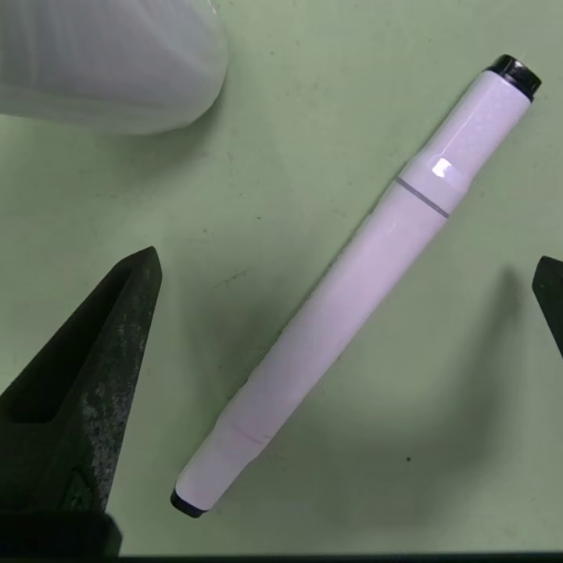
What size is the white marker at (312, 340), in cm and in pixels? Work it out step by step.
Physical size ≈ 15.1 cm
Edges: (182, 510), (523, 66)
Size in pixels = √((523 - 182)² + (510 - 66)²) = 560 px
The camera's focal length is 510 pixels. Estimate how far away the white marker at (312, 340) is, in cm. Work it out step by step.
Depth = focal length · physical size / size in pixels = 510 · 15.1 / 560 = 13.8 cm
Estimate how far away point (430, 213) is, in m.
0.122
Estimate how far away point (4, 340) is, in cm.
15.6
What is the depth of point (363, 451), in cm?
16.1
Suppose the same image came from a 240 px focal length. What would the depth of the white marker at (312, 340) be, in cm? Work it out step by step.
Depth = focal length · physical size / size in pixels = 240 · 15.1 / 560 = 6.5 cm
